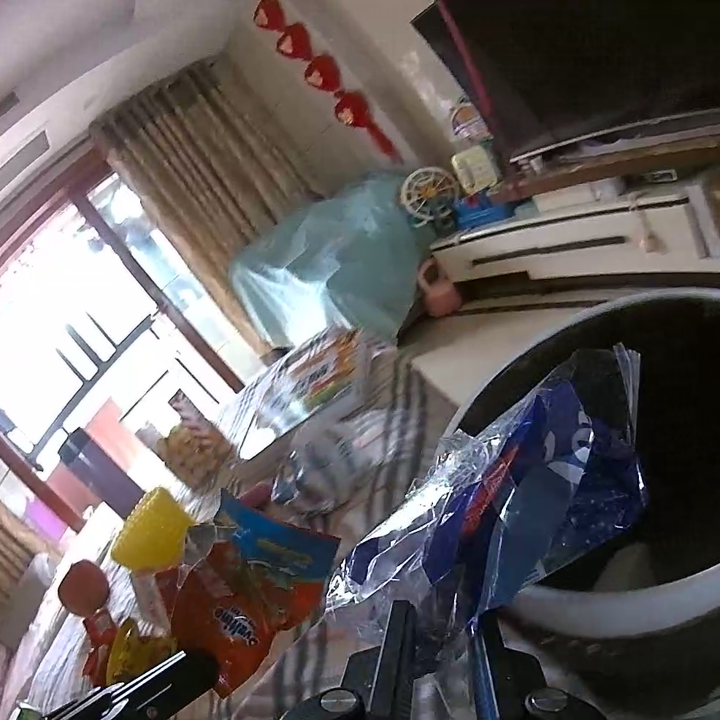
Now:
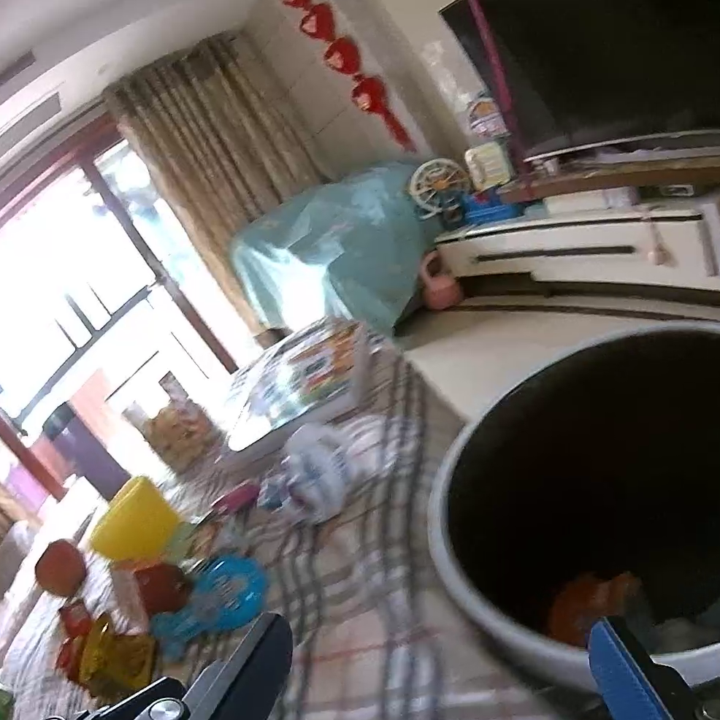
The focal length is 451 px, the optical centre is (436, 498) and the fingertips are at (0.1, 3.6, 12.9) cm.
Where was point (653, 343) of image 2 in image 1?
[634, 314]
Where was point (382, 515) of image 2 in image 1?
[385, 495]
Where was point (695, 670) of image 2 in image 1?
[683, 603]
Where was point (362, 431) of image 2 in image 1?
[366, 426]
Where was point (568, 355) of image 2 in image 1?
[553, 334]
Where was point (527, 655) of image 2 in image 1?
[528, 611]
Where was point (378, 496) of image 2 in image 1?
[382, 480]
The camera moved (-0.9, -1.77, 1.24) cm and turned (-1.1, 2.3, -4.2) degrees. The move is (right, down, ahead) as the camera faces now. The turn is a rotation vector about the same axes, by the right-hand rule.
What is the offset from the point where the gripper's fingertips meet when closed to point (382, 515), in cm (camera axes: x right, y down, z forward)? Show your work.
In image 1: (385, 495)
Lens distortion: small
Corrected for the turn = (385, 495) rotated by (1.1, -2.3, 4.2) degrees = (367, 482)
Parallax in y = 482 − 515 = -33 px
Pixels from centre = 482 − 498 = -16 px
Depth = (focal length × move down − pixels from centre × move ahead) / parallax = (451 × (-1.77) − (-16) × 1.24) / (-33) = (-798.27 − (-19.84)) / (-33) = -778.43 / (-33) = 23.6 cm
Right of the camera = (x − centre x) × depth / focal length = (382 − 436) × 23.6 / 451 = -2.8 cm
Down from the camera = (y − centre y) × depth / focal length = (515 − 498) × 23.6 / 451 = 0.9 cm
Offset = (right, down, depth) − fingertips = (-2.8, 0.9, 23.6) − (0.1, 3.6, 12.9) = (-2.9, -2.7, 10.7) cm
Between the fingers? no
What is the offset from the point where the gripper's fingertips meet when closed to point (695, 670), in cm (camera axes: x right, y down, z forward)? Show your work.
In image 1: (683, 603)
Lens distortion: too large to triangulate
Depth by eye ≈ 11.4 cm
Right of the camera ≈ 7.9 cm
Down from the camera ≈ 5.3 cm
Offset = (right, down, depth) − fingertips = (7.9, 5.3, 11.4) − (0.1, 3.6, 12.9) = (7.8, 1.7, -1.5) cm
Between the fingers? no
